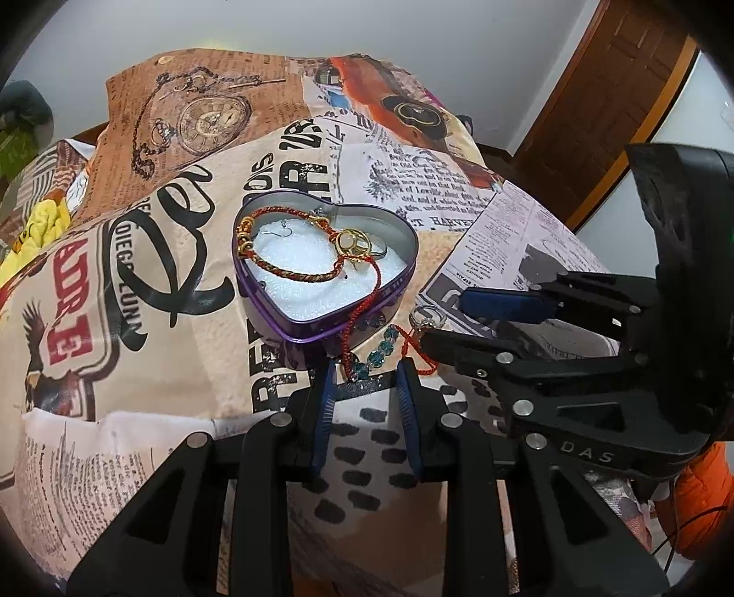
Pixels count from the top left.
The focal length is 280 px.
the depth at the surface at column 264, row 213?
Options: 9 centimeters | 15 centimeters | 5 centimeters
=> 15 centimeters
Along the viewing direction, how far away is the surface at column 400, row 90?
Options: 27 centimeters | 14 centimeters | 104 centimeters | 53 centimeters
=> 53 centimeters
Distance of the surface at column 346, row 157 from the lens?
Options: 37 centimeters | 23 centimeters | 15 centimeters
=> 23 centimeters
How far into the scene is the surface at column 247, row 306, counting from the camera?
Options: 25 centimeters | 13 centimeters
=> 13 centimeters
Identify the one closer to the camera: the surface at column 219, row 375 or the surface at column 176, row 430.
Options: the surface at column 219, row 375 | the surface at column 176, row 430
=> the surface at column 176, row 430
Distance of the surface at column 229, row 341 from the lens?
Options: 7 centimeters | 13 centimeters | 2 centimeters | 4 centimeters
=> 13 centimeters
